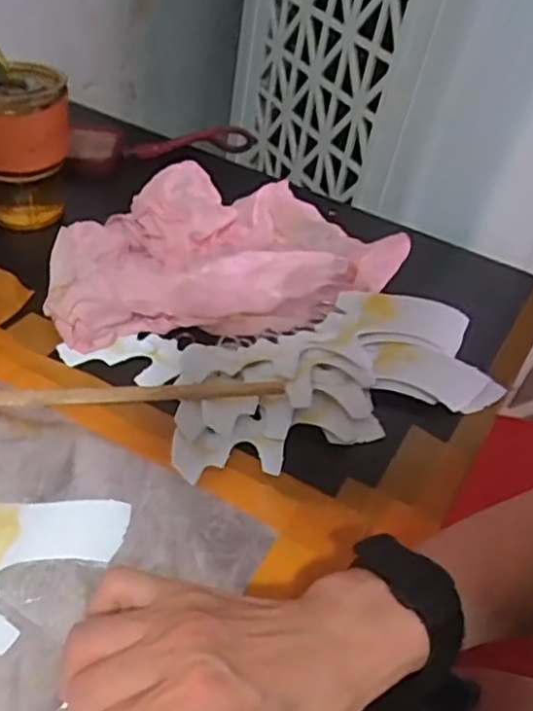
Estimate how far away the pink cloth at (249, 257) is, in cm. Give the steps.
Opposite edges: (48, 280), (411, 243)
Actual size ≈ 27.8 cm
Apparent size = sqrt((411 - 48)^2 + (280 - 243)^2) = 365 px
Focal length ≈ 670 px
Depth = focal length * actual size / apparent size = 670 * 27.8 / 365 = 51.0 cm
